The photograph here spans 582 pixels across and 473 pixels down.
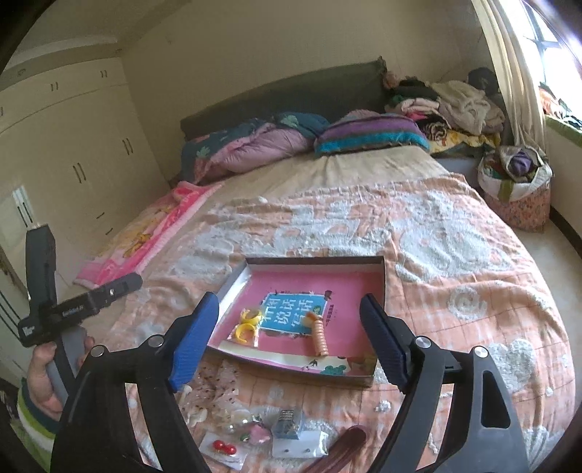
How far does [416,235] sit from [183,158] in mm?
1495

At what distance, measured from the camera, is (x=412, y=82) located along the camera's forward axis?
4.224 ft

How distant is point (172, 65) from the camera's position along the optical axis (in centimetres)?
177.2

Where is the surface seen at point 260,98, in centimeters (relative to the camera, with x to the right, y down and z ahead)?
(-27.3, -134.6, 182.2)

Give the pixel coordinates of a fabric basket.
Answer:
(517,189)

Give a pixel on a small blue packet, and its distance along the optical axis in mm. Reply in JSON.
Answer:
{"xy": [289, 424], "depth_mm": 198}

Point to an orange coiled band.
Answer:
[320,337]

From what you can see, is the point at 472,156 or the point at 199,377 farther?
the point at 472,156

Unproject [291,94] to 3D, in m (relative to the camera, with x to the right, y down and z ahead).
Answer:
(0.022, -1.316, 1.739)

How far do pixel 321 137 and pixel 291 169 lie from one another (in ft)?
0.859

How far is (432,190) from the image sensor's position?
564 millimetres

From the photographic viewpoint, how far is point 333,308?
35.5 cm

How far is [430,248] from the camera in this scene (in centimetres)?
39.5

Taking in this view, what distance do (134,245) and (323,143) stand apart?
3.629 ft

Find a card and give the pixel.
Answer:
(224, 446)

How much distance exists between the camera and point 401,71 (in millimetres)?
1408

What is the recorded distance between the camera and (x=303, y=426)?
0.689ft

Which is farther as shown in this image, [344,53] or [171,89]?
[171,89]

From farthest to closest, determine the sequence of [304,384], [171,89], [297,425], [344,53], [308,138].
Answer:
[171,89], [344,53], [308,138], [304,384], [297,425]

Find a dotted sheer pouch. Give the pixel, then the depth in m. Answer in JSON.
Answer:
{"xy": [218, 389], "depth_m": 0.248}

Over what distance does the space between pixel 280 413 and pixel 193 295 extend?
0.333 m

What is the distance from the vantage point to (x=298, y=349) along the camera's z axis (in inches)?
12.13
